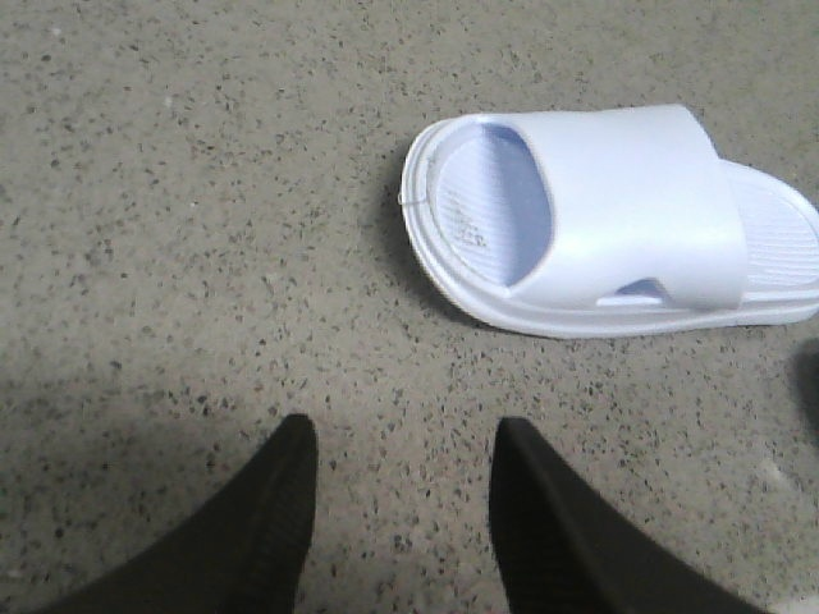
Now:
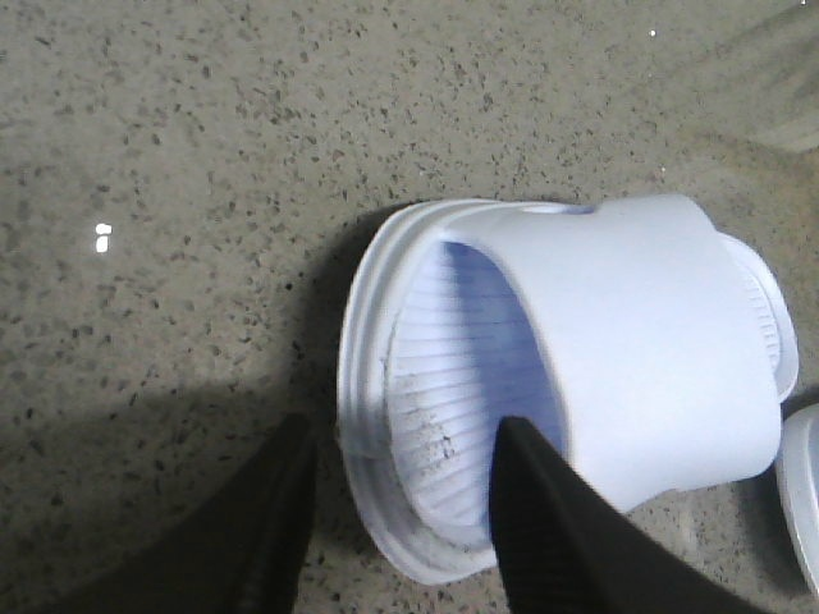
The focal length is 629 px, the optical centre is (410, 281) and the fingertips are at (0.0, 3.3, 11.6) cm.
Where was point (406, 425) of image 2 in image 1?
[447, 212]
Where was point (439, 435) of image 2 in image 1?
[474, 232]
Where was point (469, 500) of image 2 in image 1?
[496, 272]
